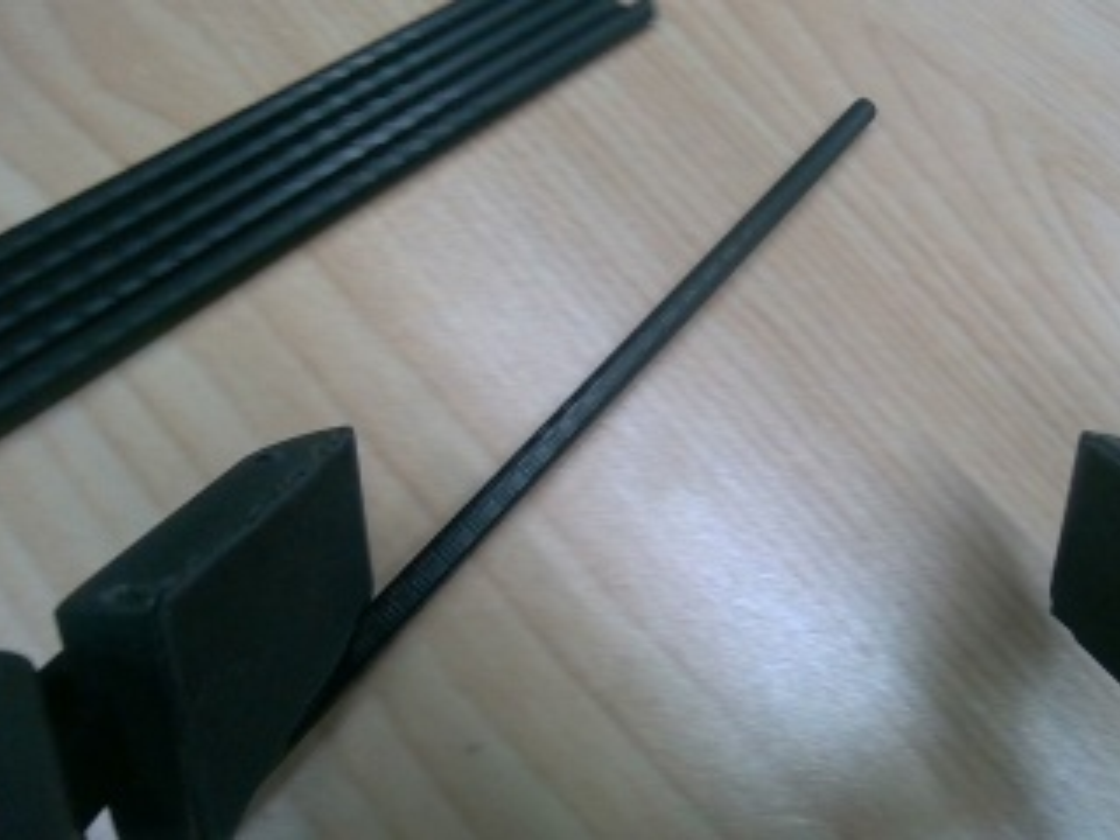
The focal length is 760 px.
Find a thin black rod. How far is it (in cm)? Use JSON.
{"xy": [435, 565], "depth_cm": 9.8}
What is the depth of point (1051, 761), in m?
0.09
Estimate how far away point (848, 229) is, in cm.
12.2
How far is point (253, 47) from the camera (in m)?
0.13
